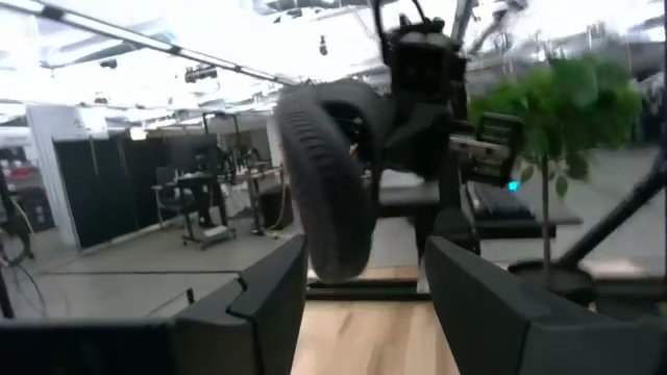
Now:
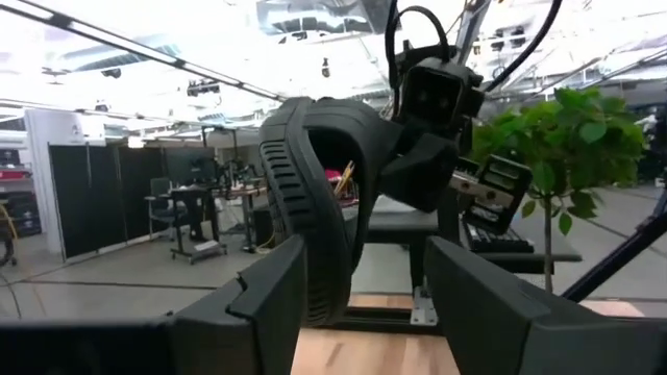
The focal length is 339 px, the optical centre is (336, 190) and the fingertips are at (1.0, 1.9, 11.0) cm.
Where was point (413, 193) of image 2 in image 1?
[412, 163]
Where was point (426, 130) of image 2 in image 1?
[418, 101]
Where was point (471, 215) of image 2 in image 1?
[472, 172]
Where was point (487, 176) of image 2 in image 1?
[483, 133]
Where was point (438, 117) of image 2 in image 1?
[427, 88]
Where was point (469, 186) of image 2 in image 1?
[467, 147]
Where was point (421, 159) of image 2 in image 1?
[420, 126]
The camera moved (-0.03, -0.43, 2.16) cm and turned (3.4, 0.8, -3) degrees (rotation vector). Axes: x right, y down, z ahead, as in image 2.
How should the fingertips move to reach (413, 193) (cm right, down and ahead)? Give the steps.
In image 1: (412, 163)
Lens distortion: small
Without the rotation = (412, 163) rotated by (-3.4, -0.8, 3) degrees = (408, 187)
Shift in y = 187 − 193 = -6 px, too small to triangulate
Depth ≈ 24.4 cm
Right of the camera = (x − centre x) × depth / focal length = (413 − 336) × 24.4 / 339 = 5.5 cm
Down from the camera = (y − centre y) × depth / focal length = (193 − 190) × 24.4 / 339 = 0.2 cm
Offset = (right, down, depth) − fingertips = (5.5, 0.2, 24.4) − (1.0, 1.9, 11.0) = (4.5, -1.7, 13.4) cm
Between the fingers? no
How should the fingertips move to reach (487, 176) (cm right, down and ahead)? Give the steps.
In image 1: (483, 133)
Lens distortion: small, but the shift is too small to rely on once the turn is undone
Depth ≈ 26.2 cm
Right of the camera = (x − centre x) × depth / focal length = (487 − 336) × 26.2 / 339 = 11.7 cm
Down from the camera = (y − centre y) × depth / focal length = (176 − 190) × 26.2 / 339 = -1.1 cm
Offset = (right, down, depth) − fingertips = (11.7, -1.1, 26.2) − (1.0, 1.9, 11.0) = (10.7, -3.0, 15.2) cm
Between the fingers? no
